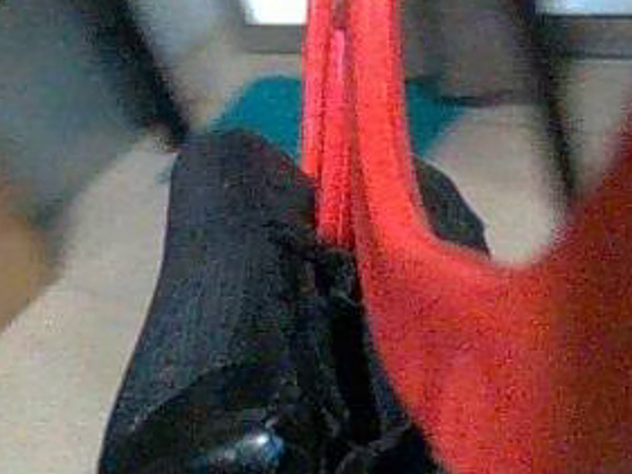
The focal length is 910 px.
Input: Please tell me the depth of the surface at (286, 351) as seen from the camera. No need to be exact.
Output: around 7 cm
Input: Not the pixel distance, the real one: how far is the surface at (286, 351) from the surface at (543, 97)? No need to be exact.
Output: around 52 cm
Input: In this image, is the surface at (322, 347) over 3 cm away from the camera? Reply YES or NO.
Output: YES
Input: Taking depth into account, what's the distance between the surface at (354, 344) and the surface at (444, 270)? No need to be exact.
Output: around 1 cm
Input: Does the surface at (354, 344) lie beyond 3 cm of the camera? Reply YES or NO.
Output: YES
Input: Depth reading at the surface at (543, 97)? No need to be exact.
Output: around 56 cm
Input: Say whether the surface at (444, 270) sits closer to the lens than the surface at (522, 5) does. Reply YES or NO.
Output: YES
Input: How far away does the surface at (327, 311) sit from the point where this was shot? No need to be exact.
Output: around 7 cm
